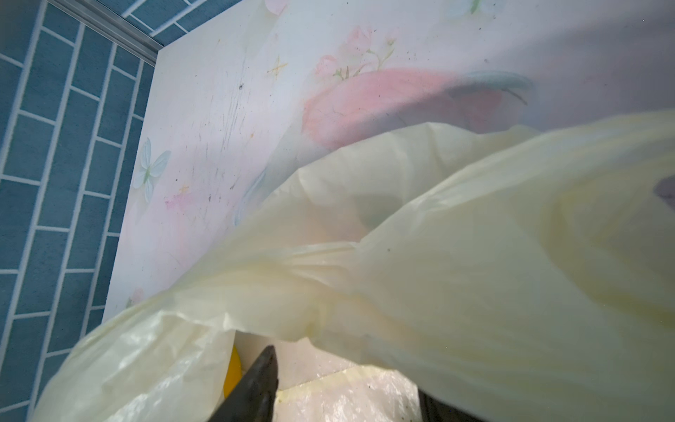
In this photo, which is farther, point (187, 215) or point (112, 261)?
point (112, 261)

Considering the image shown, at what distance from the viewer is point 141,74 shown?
474 millimetres

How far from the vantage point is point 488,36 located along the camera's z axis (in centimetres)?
16.4

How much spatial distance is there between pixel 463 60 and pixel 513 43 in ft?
0.096

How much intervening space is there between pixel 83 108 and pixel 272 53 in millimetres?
386

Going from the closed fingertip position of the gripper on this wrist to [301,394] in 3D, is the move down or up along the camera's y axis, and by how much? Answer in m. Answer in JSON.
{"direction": "down", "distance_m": 0.080}

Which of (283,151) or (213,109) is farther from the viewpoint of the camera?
(213,109)

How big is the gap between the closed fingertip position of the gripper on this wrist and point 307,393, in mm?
126

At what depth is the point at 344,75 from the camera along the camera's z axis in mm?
222

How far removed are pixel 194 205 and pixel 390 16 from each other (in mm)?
302

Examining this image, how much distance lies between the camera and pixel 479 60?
0.165m

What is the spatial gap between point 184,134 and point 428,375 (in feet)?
1.383

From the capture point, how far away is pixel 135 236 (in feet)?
1.268

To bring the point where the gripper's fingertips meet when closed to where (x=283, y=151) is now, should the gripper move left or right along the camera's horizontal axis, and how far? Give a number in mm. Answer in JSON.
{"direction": "left", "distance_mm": 60}

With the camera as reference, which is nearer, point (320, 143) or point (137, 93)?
point (320, 143)

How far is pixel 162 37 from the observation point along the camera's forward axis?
45.5cm

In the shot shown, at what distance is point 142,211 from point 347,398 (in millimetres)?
417

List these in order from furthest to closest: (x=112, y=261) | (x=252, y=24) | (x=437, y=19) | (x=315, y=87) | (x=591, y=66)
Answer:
(x=112, y=261) > (x=252, y=24) > (x=315, y=87) > (x=437, y=19) > (x=591, y=66)

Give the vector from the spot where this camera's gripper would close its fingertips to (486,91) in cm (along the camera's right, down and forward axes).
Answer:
(9.7, -13.2, 6.5)

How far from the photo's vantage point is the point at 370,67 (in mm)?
209

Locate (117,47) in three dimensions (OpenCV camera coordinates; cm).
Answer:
(-41.9, -30.2, 44.1)

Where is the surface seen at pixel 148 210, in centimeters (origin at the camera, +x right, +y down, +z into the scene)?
(-30.9, -1.5, 37.6)

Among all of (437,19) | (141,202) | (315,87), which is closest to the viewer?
(437,19)

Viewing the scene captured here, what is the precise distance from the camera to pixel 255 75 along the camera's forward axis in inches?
11.45

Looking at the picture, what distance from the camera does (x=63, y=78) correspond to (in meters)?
0.387

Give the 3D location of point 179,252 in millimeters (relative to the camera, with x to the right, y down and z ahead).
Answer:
(-219, 40, 317)

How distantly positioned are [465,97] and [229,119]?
27.3 cm
